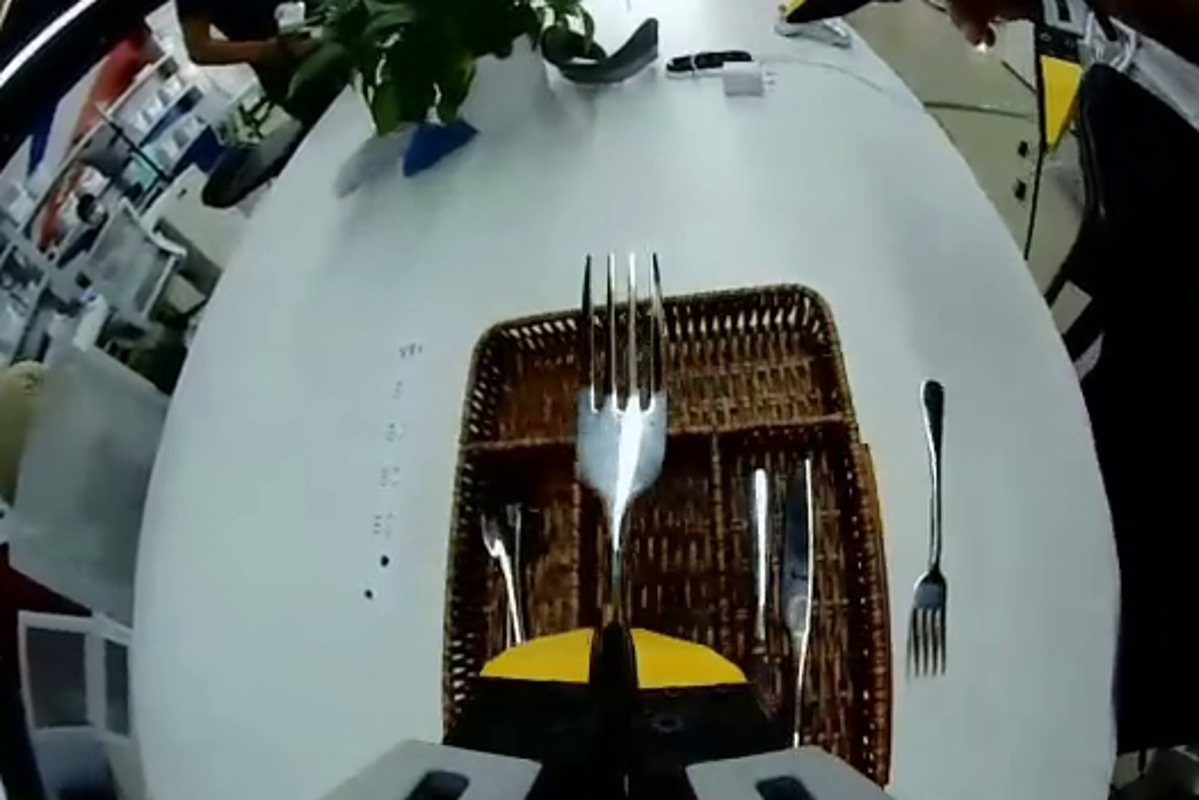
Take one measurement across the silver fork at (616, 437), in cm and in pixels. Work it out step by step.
Physical size ≈ 2.5 cm
Edges: (578, 437), (665, 437)
Size in the image = 665 - 578 = 87 px
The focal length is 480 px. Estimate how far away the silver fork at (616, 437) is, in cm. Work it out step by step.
Distance = focal length × physical size / size in the image = 480 × 2.5 / 87 = 13.8 cm
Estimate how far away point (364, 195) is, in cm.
61.3
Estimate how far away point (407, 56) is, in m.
0.402
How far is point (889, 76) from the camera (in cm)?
47.0
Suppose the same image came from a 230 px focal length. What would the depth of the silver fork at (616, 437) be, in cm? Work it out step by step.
Distance = focal length × physical size / size in the image = 230 × 2.5 / 87 = 6.6 cm
